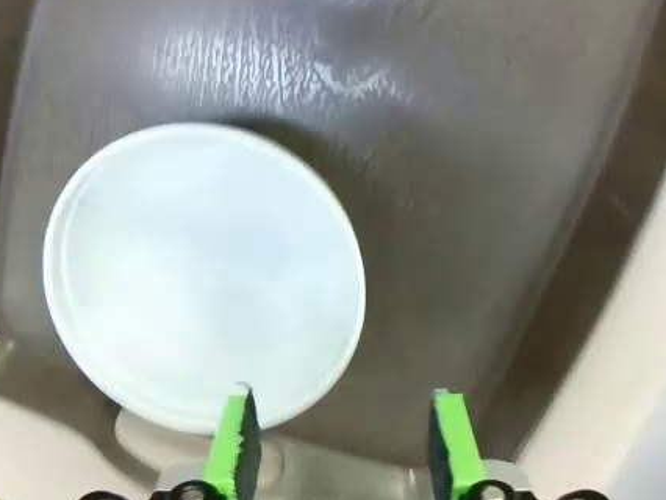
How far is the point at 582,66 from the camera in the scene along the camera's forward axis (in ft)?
0.677

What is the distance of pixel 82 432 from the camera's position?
243 millimetres

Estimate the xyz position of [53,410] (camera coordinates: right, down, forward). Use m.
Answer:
(-0.135, 0.077, 0.244)

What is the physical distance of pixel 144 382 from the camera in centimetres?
20.8

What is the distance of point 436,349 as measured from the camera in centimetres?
25.0

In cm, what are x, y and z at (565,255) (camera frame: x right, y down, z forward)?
(10.1, 0.2, 23.3)

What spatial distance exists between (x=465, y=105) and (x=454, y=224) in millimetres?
49

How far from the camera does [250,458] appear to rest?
0.127 meters

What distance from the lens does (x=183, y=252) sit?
221 mm

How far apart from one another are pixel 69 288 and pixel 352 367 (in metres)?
0.129

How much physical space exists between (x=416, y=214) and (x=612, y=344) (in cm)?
12.2

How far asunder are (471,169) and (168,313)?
135 mm

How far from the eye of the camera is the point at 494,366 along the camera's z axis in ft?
0.828

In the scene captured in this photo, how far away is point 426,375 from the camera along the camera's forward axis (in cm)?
25.5

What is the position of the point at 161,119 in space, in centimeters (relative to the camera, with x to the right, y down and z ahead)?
(-6.9, -5.3, 21.9)

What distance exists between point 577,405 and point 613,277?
0.089 meters

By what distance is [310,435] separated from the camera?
268 mm

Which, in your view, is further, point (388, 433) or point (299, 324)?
point (388, 433)

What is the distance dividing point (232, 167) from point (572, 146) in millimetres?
137
